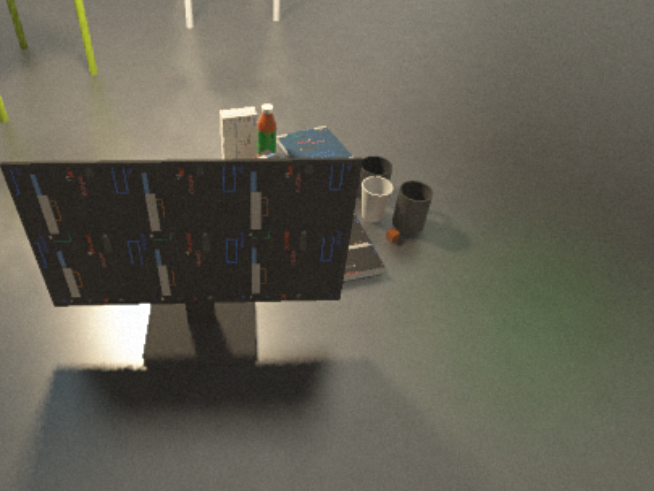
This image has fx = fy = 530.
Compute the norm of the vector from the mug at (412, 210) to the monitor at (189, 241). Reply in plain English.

Roughly 58.7 cm.

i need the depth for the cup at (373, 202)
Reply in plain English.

Close to 128.6 cm.

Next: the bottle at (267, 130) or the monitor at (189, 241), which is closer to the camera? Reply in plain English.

The closer one is the monitor.

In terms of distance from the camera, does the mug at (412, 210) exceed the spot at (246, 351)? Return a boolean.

True

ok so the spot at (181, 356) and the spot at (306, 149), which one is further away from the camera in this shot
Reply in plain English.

The spot at (306, 149) is the farther one.

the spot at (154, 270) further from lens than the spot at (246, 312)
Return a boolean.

False

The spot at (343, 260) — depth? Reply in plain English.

96.4 cm from the camera.

